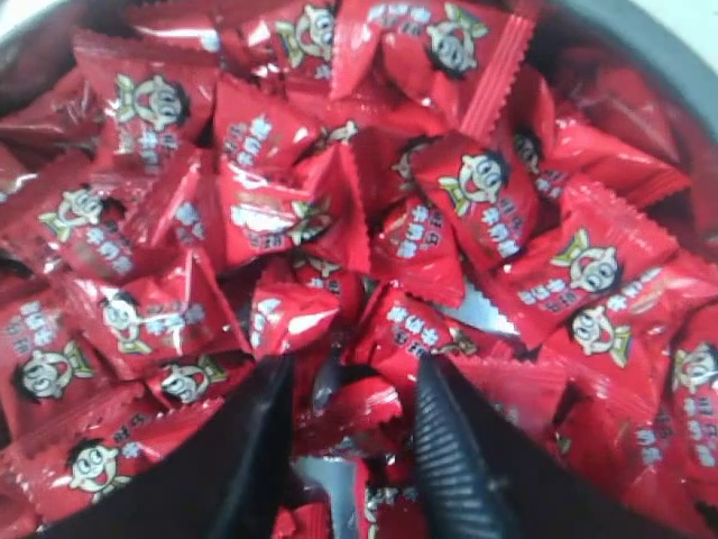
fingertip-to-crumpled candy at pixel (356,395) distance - 0.01 metres
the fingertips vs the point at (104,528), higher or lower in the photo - higher
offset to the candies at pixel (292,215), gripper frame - left 0.01 metres, then up 0.04 metres, then forward 0.02 metres
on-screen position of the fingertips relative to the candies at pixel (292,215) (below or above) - below
